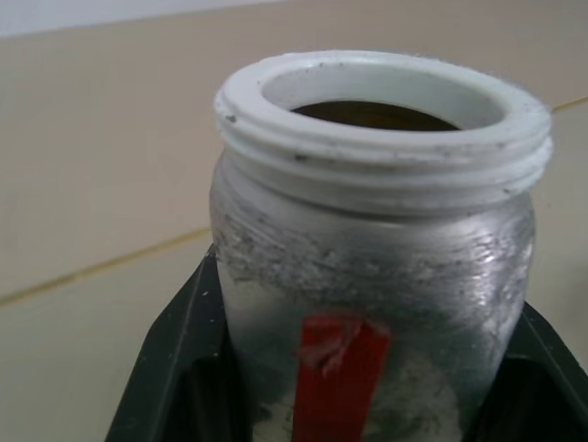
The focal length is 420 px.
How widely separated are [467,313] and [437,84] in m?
0.033

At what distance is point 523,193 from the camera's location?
0.177 ft

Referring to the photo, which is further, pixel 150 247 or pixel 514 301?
pixel 150 247

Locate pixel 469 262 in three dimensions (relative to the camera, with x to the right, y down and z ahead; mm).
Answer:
(22, 5, 52)

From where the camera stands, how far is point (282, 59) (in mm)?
62

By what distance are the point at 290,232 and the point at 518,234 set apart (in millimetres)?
31

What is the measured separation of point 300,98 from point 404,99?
1.6 cm

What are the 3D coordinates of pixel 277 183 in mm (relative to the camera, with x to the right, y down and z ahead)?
(-2, -5, 52)

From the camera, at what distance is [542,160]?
53 mm

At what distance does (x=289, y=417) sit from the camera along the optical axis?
61 mm

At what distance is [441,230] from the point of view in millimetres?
51

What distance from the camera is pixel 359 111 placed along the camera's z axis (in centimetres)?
6.6

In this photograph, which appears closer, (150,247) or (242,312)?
(242,312)

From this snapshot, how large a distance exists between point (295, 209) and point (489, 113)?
0.031m

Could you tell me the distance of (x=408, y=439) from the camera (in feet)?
0.200

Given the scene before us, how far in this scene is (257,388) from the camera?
0.202ft

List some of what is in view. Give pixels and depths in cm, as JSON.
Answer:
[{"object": "silvery jar", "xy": [372, 277], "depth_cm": 5.2}]
